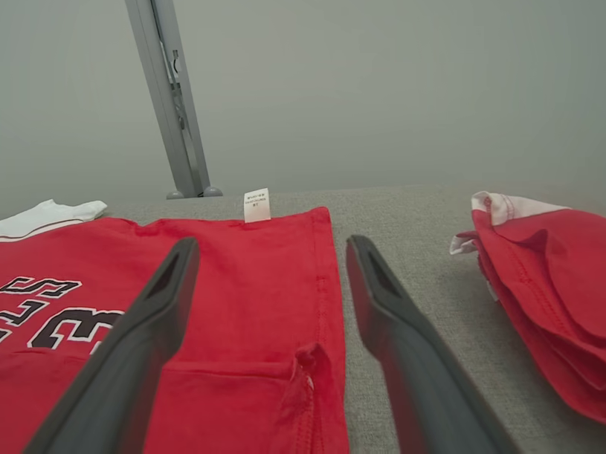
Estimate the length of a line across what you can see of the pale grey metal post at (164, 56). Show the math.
Physical span ≈ 7.8 cm
Endpoints: (141, 62), (183, 52)
Apparent span = √((183 − 141)² + (62 − 52)²) = 43 px
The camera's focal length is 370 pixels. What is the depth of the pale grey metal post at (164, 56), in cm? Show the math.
Distance from the camera = focal length × physical span / apparent span = 370 × 7.8 / 43 = 67.1 cm
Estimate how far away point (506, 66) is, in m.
0.590
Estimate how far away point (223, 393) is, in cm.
20.5
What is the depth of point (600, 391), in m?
0.158
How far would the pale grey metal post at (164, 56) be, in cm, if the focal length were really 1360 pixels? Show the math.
Distance from the camera = focal length × physical span / apparent span = 1360 × 7.8 / 43 = 246.7 cm
